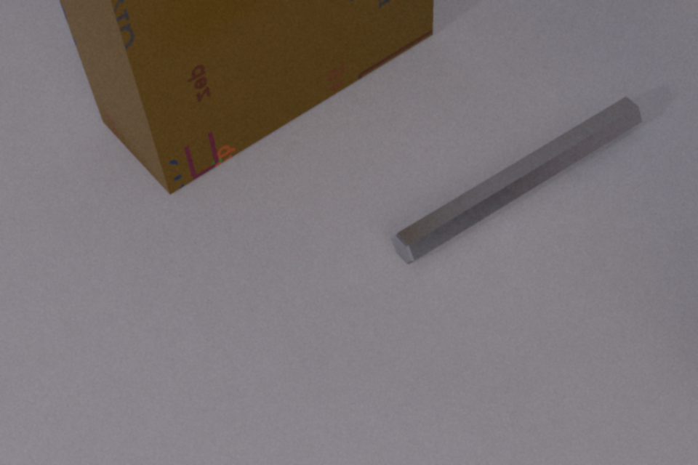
[request] For this image, is the point at (595, 258) less than 12 cm away from the camera?
[reply] No
[request] For this image, is the point at (599, 278) less than 46 cm away from the camera?
[reply] Yes
[request] For this image, is the point at (283, 239) less than 40 cm away from the camera?
[reply] Yes
[request] For this image, is the point at (281, 27) less than 20 cm away from the camera?
[reply] No
[request] For this image, is the point at (92, 306) less than 60 cm away from the camera?
[reply] Yes
